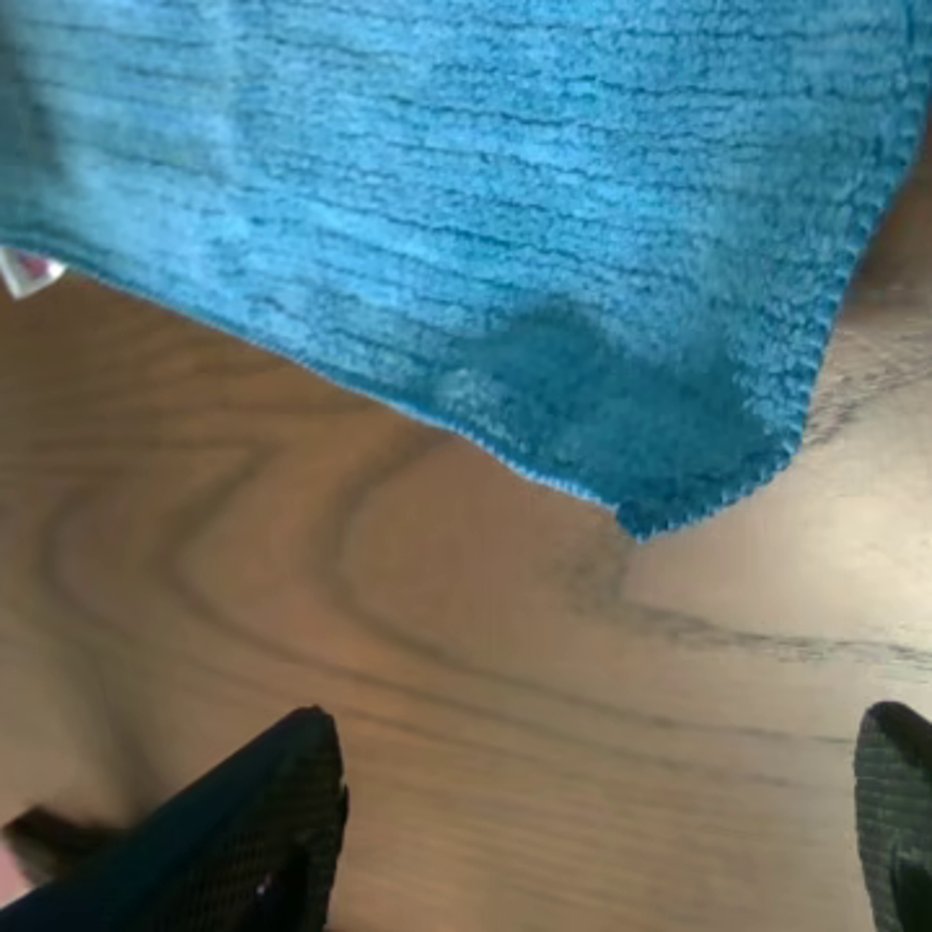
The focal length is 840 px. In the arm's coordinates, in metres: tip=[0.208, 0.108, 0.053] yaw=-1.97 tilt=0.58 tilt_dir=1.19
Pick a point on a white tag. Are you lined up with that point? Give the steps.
White tag: at (29, 270)
Going straight down, the gripper lands at: (805, 523)
Offset right in the picture ≈ -0.255 m
Offset up in the picture ≈ 0.013 m
Picture right, in the arm's axes = (cos(yaw), sin(yaw)) = (cos(-1.97), sin(-1.97)) = (-0.389, -0.921)
Picture up, in the arm's axes = (-sin(yaw), cos(yaw)) = (0.921, -0.389)
Move = offset right × picture right + offset up × picture up = -0.255 × (-0.389, -0.921) + 0.013 × (0.921, -0.389) = (0.111, 0.230) m
New position = tip + move = (0.208, 0.108) + (0.111, 0.230) = (0.319, 0.338) m
Distance to move = √(0.111² + 0.230²) = 0.255 m
Lined up (within 0.02 m)? 0.255 ≥ 0.02, so no
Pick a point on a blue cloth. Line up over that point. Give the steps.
Blue cloth: at (524, 205)
Going straight down, the gripper lands at: (805, 523)
Offset right in the picture ≈ -0.056 m
Offset up in the picture ≈ 0.049 m
Picture right, in the arm's axes = (cos(yaw), sin(yaw)) = (cos(-1.97), sin(-1.97)) = (-0.389, -0.921)
Picture up, in the arm's axes = (-sin(yaw), cos(yaw)) = (0.921, -0.389)
Move = offset right × picture right + offset up × picture up = -0.056 × (-0.389, -0.921) + 0.049 × (0.921, -0.389) = (0.067, 0.033) m
New position = tip + move = (0.208, 0.108) + (0.067, 0.033) = (0.275, 0.141) m
Distance to move = √(0.067² + 0.033²) = 0.075 m
Lined up to begin with (within 0.02 m)? 0.075 ≥ 0.02, so no
